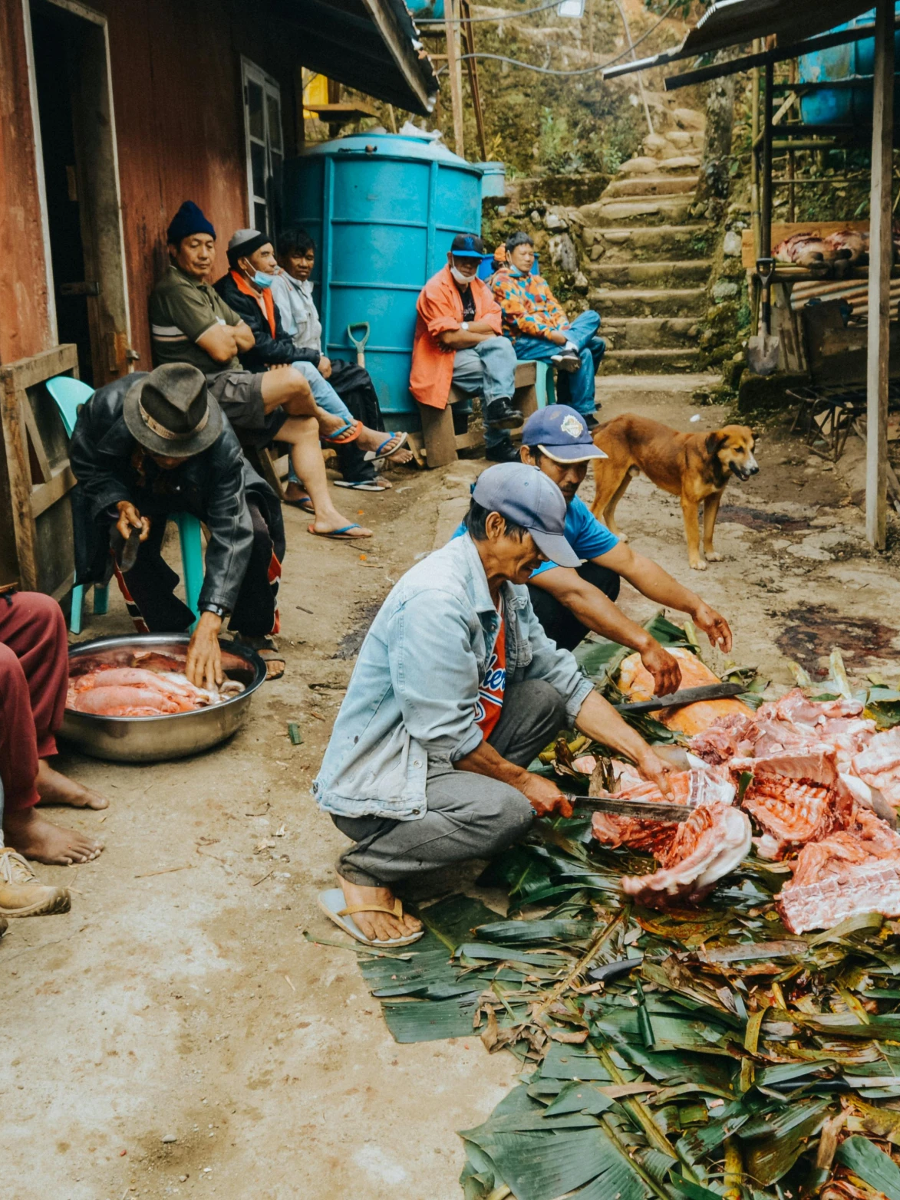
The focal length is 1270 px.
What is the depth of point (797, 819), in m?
3.898
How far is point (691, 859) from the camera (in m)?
3.484
